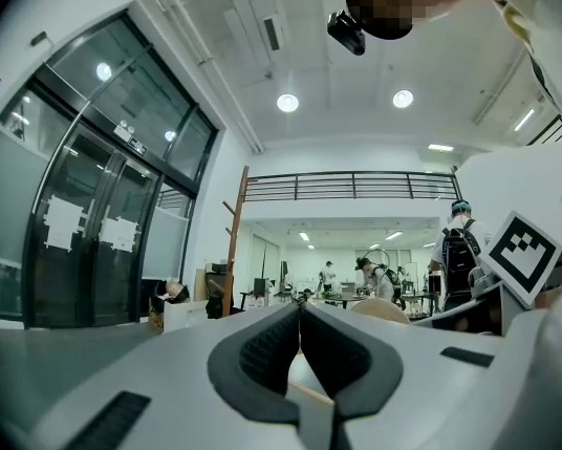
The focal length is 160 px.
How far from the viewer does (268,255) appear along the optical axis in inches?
306.78

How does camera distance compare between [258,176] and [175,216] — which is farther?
[258,176]

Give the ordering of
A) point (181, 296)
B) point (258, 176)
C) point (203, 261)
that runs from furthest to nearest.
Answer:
point (258, 176) → point (203, 261) → point (181, 296)

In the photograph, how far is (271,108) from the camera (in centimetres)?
437.9

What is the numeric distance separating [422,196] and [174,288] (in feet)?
21.075

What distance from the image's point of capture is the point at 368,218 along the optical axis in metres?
3.839

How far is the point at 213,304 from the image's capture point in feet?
7.575

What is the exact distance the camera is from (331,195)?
169.62 inches

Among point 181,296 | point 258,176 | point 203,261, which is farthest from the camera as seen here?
point 258,176

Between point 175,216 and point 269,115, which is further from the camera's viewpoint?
point 269,115

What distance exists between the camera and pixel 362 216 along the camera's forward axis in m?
3.839

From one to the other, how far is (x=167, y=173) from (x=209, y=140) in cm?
191.6

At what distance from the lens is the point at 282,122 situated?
4.834 m

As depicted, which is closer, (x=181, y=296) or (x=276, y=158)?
(x=181, y=296)

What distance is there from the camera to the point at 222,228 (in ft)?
13.713

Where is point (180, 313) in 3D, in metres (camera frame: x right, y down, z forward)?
(-1.651, 1.411, 2.182)

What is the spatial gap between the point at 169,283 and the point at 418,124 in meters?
8.207

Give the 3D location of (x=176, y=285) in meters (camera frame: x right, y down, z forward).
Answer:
(-1.877, 1.069, 2.493)

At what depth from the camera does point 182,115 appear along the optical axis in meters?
3.057

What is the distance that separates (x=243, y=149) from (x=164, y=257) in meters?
4.107

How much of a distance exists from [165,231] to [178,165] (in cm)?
149.6

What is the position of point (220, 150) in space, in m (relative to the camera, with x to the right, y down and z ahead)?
(-1.654, -2.003, 3.976)

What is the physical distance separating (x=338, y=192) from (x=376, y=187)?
117.8 centimetres
